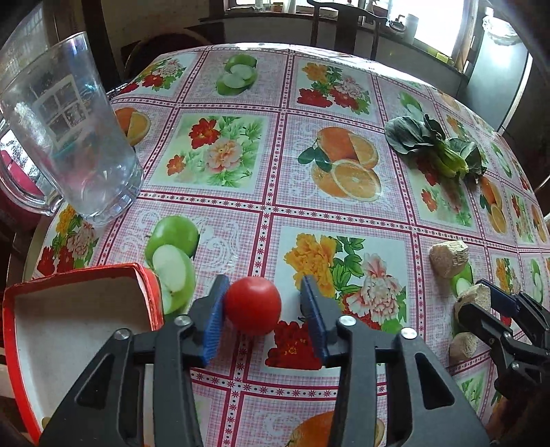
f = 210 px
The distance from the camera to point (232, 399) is 9.2 cm.
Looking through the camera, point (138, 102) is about 19.2 cm away.
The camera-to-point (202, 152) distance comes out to 18.5 cm.
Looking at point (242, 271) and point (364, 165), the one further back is point (364, 165).
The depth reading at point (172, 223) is 15.1 cm.
